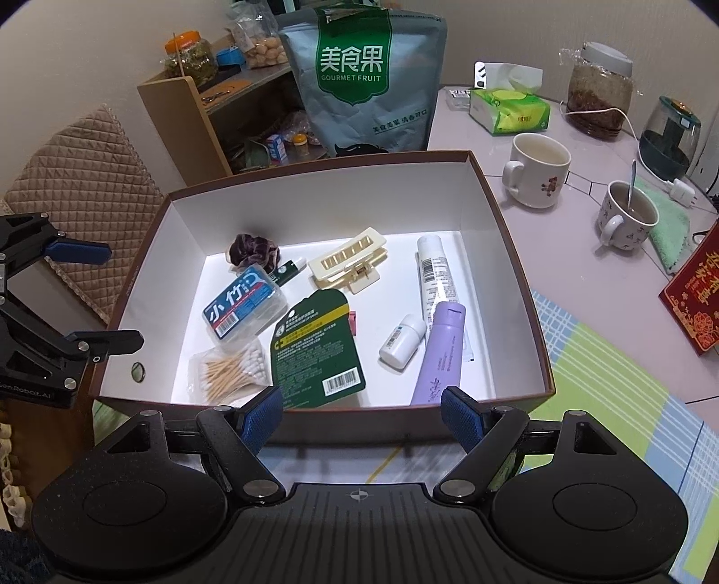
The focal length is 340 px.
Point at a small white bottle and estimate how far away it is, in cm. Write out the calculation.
Pixel: (408, 335)
Edge pixels: (388, 364), (419, 317)
Size in the image = √((419 − 388)² + (364 − 317)²) = 56 px
True size ≈ 5.2 cm
Distance = focal length × true size / size in the image = 340 × 5.2 / 56 = 31.6 cm
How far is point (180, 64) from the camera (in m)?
0.67
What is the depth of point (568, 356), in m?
0.29
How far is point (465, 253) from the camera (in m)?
0.37
